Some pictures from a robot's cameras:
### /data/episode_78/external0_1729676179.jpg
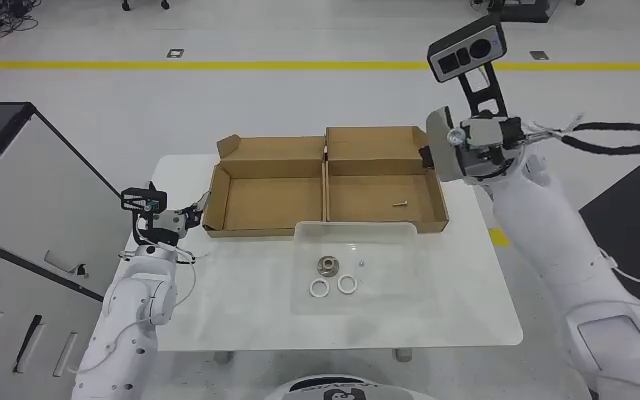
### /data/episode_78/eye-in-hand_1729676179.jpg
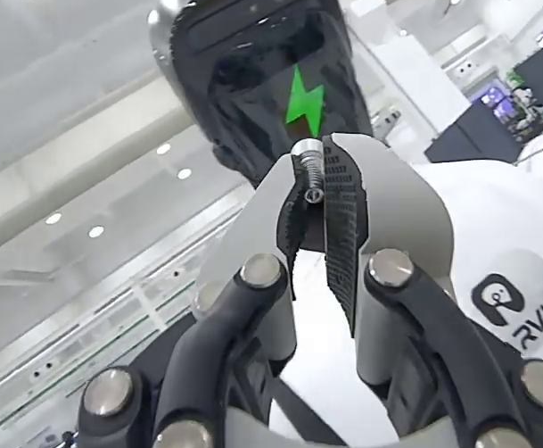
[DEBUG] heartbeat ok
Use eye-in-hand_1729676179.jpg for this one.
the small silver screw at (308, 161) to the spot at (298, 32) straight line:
9 inches
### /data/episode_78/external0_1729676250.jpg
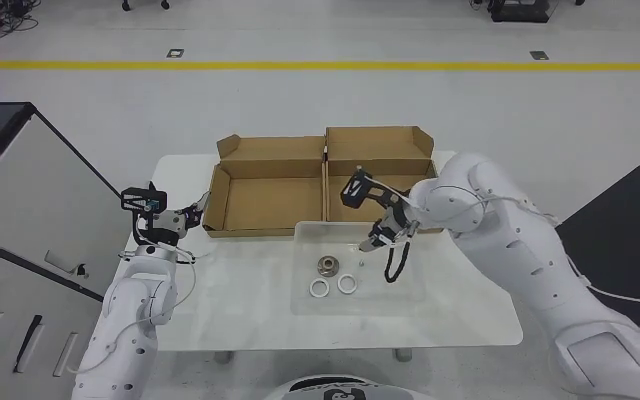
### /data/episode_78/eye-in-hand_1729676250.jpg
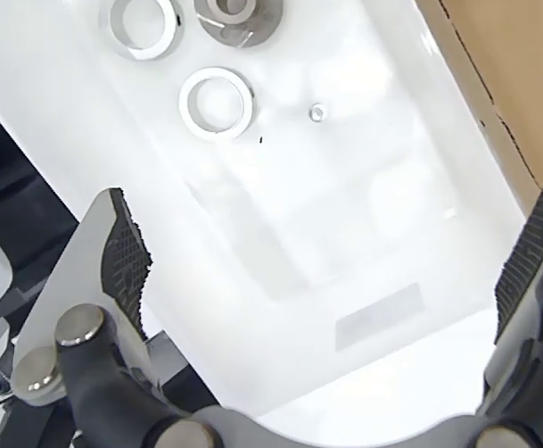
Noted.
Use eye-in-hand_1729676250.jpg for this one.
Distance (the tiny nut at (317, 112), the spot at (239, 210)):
4 inches
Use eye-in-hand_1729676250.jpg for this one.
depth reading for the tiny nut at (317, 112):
11 inches
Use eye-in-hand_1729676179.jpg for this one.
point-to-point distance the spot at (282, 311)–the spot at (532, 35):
274 inches
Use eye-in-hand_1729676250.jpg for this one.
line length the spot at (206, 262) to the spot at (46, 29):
8 inches
